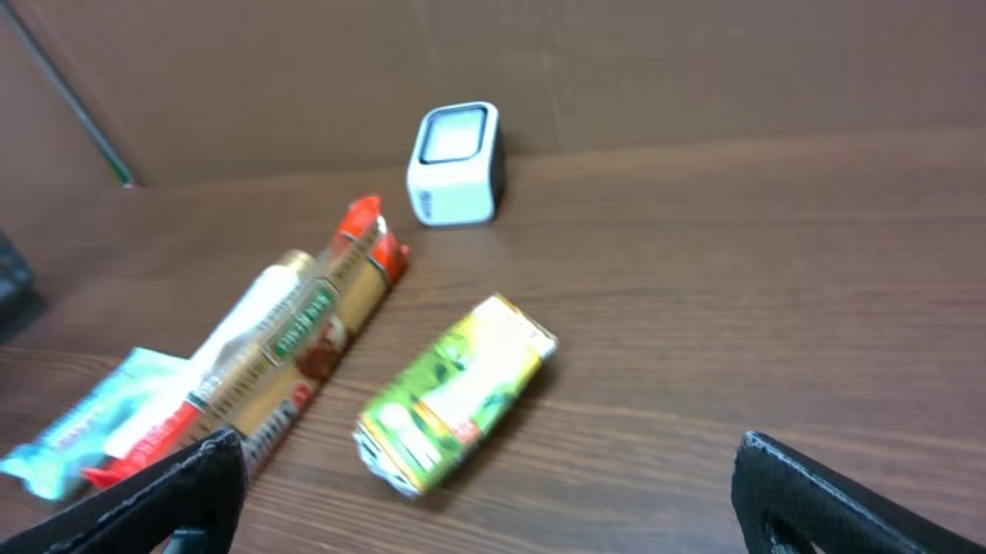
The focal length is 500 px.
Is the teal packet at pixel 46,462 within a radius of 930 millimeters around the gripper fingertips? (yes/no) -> yes
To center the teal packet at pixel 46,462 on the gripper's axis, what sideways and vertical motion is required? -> left by 313 millimeters / down by 194 millimeters
